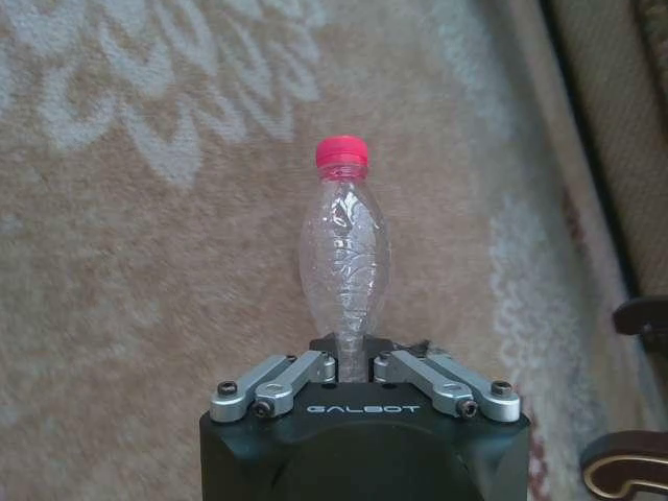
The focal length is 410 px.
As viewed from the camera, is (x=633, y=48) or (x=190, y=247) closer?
(x=190, y=247)

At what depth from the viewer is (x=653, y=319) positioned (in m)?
1.115

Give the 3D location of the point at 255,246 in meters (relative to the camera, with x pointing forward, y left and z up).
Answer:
(0.259, 0.046, 0.005)

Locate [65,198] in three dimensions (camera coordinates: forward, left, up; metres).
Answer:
(0.183, 0.118, 0.025)

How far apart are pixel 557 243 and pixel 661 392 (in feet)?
3.896

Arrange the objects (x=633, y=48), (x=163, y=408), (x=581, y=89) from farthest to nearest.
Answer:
(x=581, y=89)
(x=633, y=48)
(x=163, y=408)

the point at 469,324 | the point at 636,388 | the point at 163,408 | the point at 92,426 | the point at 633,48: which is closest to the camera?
the point at 92,426

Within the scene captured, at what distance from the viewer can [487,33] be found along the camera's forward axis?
831 mm

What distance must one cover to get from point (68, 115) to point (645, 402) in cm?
161.0

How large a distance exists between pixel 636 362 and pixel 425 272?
1.304 meters

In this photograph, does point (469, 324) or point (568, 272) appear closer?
point (469, 324)

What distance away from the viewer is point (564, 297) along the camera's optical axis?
0.803m

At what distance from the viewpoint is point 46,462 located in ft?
0.516

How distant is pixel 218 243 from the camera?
23.9 centimetres

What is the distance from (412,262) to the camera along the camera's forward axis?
396mm

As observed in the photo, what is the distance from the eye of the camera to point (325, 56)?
1.197 feet

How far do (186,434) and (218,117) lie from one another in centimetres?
18.5

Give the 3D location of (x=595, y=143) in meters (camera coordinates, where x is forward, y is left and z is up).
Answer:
(1.482, -0.982, 0.409)

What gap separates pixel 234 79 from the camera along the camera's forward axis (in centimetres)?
27.6

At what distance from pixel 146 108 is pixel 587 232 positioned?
1.276 m

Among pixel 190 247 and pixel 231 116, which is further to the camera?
pixel 231 116

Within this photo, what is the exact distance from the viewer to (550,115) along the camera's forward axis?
3.841ft

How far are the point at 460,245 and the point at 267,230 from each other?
0.295 m
